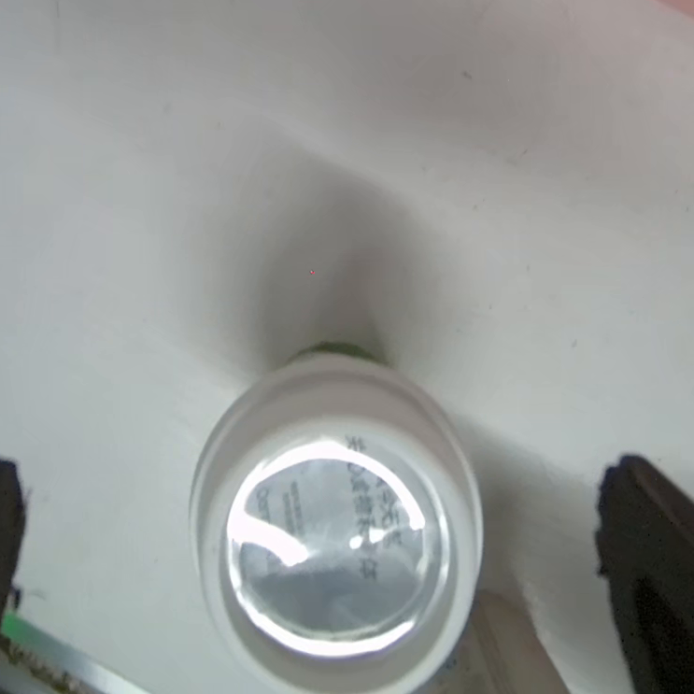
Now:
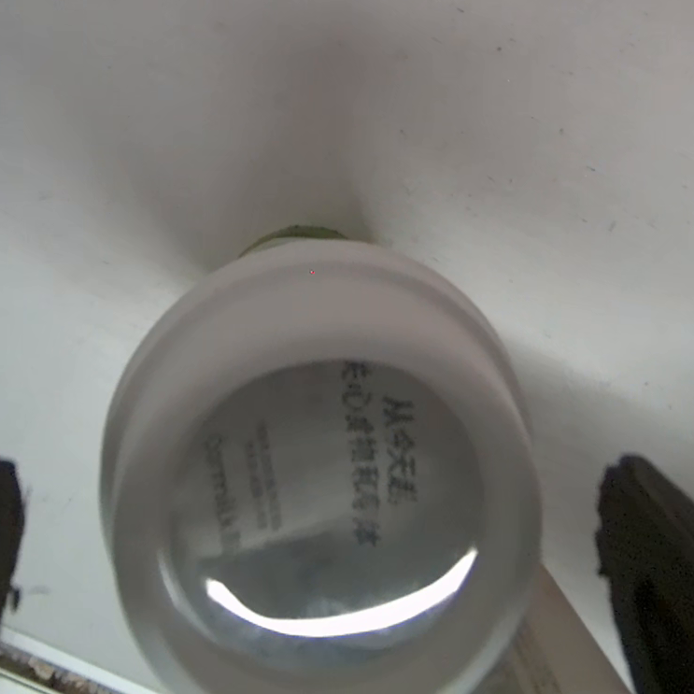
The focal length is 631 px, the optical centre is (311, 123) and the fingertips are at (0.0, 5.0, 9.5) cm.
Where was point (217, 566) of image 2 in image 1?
[268, 585]
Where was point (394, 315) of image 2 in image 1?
[385, 413]
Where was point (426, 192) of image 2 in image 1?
[425, 317]
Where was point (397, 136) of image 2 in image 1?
[401, 273]
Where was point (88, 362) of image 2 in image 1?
[172, 448]
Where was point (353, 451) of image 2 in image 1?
[357, 506]
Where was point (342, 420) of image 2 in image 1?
[348, 483]
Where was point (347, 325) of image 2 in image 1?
[354, 417]
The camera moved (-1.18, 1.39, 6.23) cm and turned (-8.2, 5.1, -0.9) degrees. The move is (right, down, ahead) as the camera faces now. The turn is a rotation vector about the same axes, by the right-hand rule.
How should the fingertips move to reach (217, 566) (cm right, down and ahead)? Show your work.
Match in image 1: (268, 585)
Lens distortion: small, but non-square pixels can throw off triangulation
Estimated depth ≈ 9.0 cm
Right of the camera ≈ -1.3 cm
Down from the camera ≈ 5.9 cm
From the fingertips = (right, down, depth) - fingertips = (-1.3, 5.9, 9.0) - (0.0, 5.0, 9.5) = (-1.3, 0.9, -0.5) cm
Is that point where the fingertips would close? yes
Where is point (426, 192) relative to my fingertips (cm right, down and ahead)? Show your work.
Match in image 1: (425, 317)
Lens distortion: small
With the camera's turn undone = (425, 317) rotated by (8.2, -5.1, 0.9) degrees = (363, 221)
Disparity in x = 363 - 426 = -63 px
Pixels from centre = 363 - 311 = 52 px
Depth = (focal length × move right - pixels from centre × move ahead) / disparity = (631 × (-1.18) - 52 × 6.23) / (-63) = (-744.58 - 323.96) / (-63) = -1068.54 / (-63) = 17.0 cm
Right of the camera ≈ 3.1 cm
Down from the camera ≈ 1.7 cm
From the fingertips = (right, down, depth) - fingertips = (3.1, 1.7, 17.0) - (0.0, 5.0, 9.5) = (3.1, -3.3, 7.5) cm
Is that point where the fingertips would close? no
